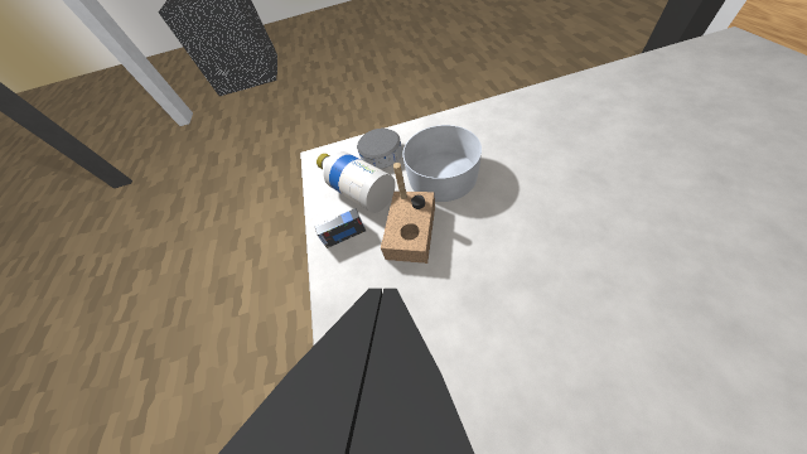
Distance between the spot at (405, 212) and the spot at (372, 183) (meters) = 0.067
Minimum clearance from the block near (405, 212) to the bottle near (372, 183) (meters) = 0.014
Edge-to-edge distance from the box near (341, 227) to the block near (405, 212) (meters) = 0.042
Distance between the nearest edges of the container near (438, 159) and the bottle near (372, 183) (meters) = 0.025
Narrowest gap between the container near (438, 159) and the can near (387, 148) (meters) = 0.031
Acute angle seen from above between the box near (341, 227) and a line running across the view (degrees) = 24
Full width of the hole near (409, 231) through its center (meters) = 0.029
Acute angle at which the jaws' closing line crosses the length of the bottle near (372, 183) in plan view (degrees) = 39
